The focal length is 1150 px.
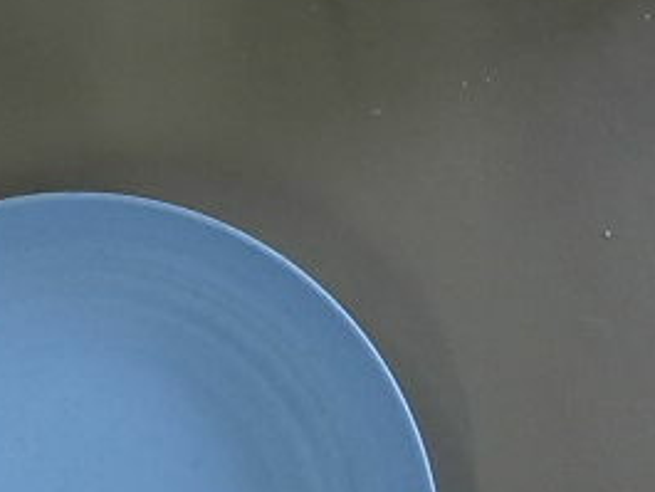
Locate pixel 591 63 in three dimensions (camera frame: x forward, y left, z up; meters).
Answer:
(0.417, -0.090, 0.063)

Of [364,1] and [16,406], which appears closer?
[16,406]

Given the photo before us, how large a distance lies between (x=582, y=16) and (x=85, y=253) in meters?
0.191

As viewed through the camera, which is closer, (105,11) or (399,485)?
(399,485)

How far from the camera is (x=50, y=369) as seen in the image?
1.220 feet

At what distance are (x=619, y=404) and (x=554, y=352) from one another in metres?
0.027

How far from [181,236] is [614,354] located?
150 millimetres

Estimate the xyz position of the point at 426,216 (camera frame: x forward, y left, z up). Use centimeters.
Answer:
(40.0, -3.3, 1.0)

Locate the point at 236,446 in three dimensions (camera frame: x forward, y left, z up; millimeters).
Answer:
(375, 30, -66)

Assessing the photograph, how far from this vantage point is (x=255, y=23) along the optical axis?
0.403 meters

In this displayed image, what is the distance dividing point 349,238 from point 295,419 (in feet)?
0.213

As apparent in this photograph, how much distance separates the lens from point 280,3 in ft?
1.331

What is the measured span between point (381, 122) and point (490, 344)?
0.276 ft

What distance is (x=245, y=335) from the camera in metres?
0.375

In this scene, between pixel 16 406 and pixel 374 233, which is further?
pixel 374 233

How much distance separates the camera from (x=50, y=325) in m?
0.373

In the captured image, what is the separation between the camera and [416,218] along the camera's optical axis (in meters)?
0.400

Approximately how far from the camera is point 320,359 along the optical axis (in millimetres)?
372

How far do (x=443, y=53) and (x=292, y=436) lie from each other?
0.143 metres

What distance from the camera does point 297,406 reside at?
0.374 meters

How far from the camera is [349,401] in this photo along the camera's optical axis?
37.1 cm
